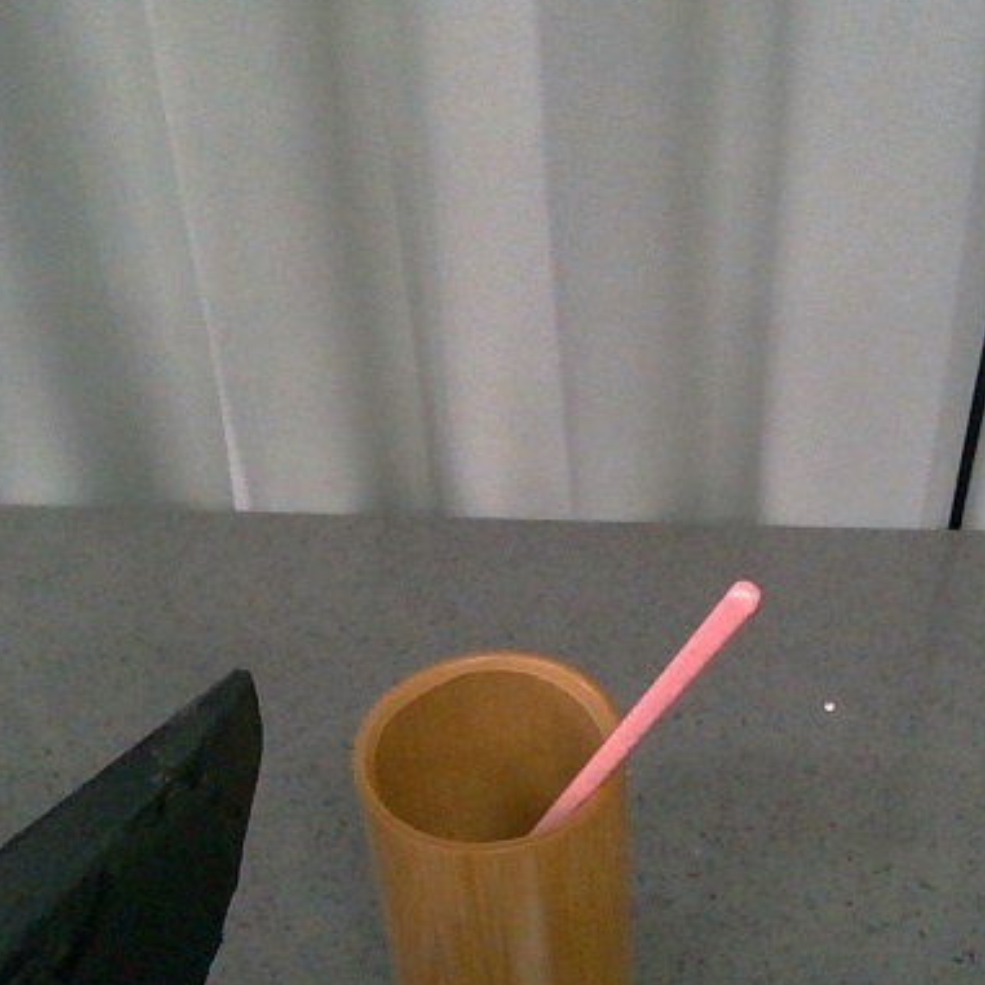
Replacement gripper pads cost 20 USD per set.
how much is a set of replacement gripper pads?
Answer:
20 USD
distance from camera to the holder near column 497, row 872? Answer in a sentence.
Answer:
From the viewpoint of this photo, the holder near column 497, row 872 is 27.7 cm away.
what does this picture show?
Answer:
A round wooden cup with a pink stick leaning in it, on a speckled grey surface in front of a pale curtain.
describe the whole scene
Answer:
A tan bamboo-looking cup stands on a speckled grey surface with a thin pink stick leaning out to the right. A dark, pointed gripper finger comes in from the lower left. Pale grey-white curtains hang across the background.
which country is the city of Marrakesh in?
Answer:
Morocco
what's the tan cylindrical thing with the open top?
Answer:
It's a wooden cup, probably bamboo.
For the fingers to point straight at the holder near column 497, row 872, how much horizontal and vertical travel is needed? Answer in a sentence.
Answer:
Depth aside, aligning with the holder near column 497, row 872 needs a move of 3.1 cm left and 16.3 cm down.
